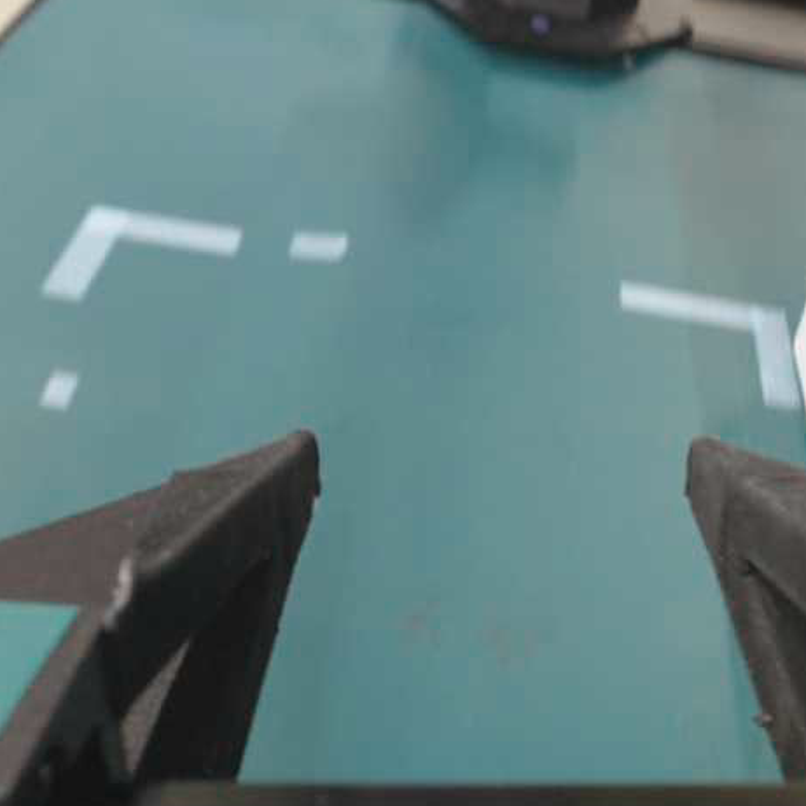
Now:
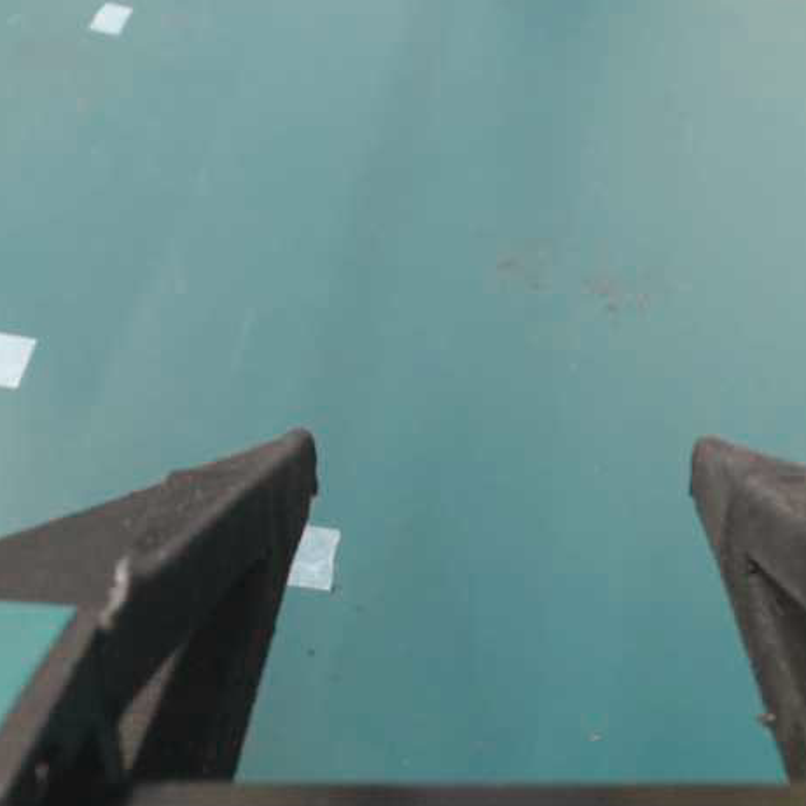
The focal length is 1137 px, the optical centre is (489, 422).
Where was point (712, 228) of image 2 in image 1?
[591, 571]
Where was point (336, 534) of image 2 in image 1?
out of view
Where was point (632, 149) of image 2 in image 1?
[521, 493]
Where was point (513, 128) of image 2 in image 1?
[416, 479]
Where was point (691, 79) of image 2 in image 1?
[575, 413]
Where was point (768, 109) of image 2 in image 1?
[643, 440]
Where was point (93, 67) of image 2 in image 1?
[42, 443]
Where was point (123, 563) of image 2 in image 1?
on the gripper
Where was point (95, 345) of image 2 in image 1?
hidden
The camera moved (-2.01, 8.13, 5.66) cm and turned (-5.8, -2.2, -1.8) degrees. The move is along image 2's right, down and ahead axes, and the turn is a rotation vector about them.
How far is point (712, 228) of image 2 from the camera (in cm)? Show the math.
Same point in image 1: (591, 571)
Lens distortion: small
Without the rotation = (591, 571) rotated by (5.8, 2.2, 1.8) degrees = (631, 459)
Parallax in y = 459 - 228 = 231 px
Pixels from centre = 459 - 422 = 37 px
Depth = (focal length × move down - pixels from centre × move ahead) / parallax = (1137 × 8.13 - 37 × 5.66) / 231 = (9243.81 - 209.42) / 231 = 9034.39 / 231 = 39.1 cm
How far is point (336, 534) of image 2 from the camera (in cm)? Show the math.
Same point in image 1: out of view, so can't triangulate
Estimated depth ≈ 29.1 cm
